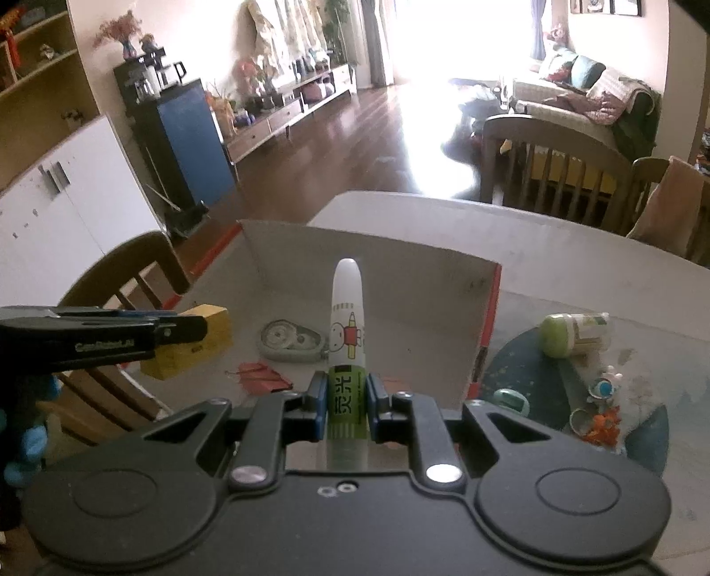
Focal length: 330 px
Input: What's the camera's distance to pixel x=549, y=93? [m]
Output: 1.66 meters.
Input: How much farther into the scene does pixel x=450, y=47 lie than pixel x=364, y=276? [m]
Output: 2.92 meters.
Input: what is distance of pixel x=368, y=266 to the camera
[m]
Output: 0.32 meters.
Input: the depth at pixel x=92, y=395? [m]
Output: 0.51 meters.
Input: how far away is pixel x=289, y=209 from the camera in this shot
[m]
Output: 2.00 meters.
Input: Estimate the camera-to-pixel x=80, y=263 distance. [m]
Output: 1.30 meters.
